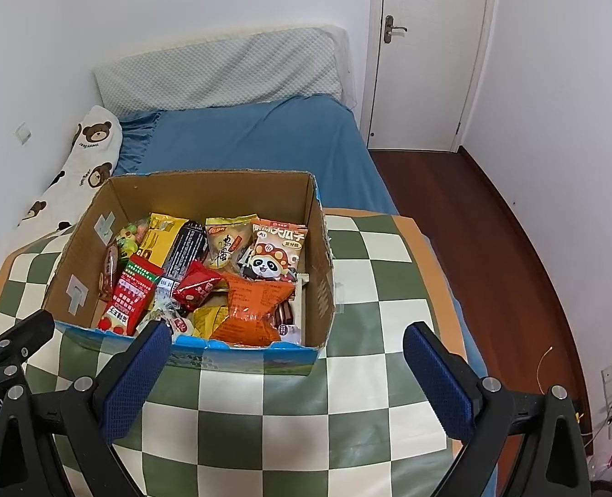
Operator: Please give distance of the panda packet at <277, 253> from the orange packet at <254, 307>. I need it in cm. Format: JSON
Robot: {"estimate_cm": 10.0}
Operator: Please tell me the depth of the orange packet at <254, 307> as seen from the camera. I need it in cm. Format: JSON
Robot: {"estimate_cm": 31.6}
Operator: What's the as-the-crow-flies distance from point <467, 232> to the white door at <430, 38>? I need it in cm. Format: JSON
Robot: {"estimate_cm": 120.1}
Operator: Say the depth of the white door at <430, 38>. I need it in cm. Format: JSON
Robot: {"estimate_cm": 121.1}
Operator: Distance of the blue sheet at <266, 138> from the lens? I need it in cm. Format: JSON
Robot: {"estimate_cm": 110.8}
